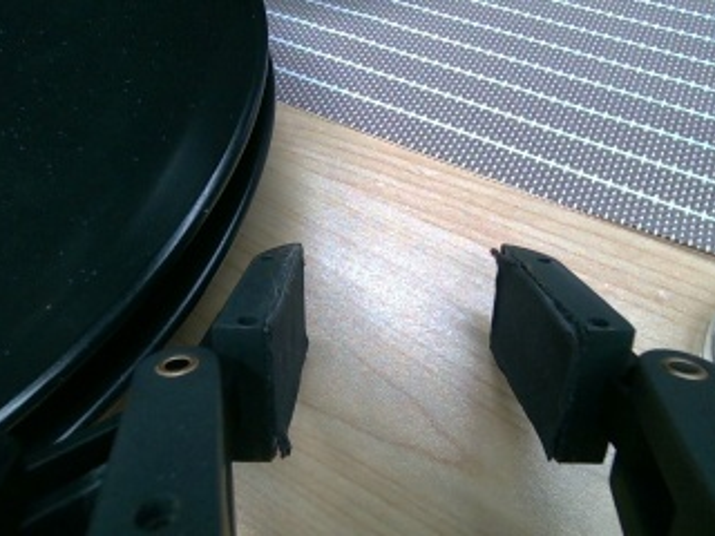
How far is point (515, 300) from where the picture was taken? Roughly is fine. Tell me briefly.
It's roughly 9 centimeters from the lens.
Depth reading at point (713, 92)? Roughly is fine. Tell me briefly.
Maybe 15 centimeters.
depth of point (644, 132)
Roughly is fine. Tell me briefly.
That's 14 centimeters.
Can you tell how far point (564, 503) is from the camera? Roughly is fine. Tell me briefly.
Point (564, 503) sits about 9 centimeters away.
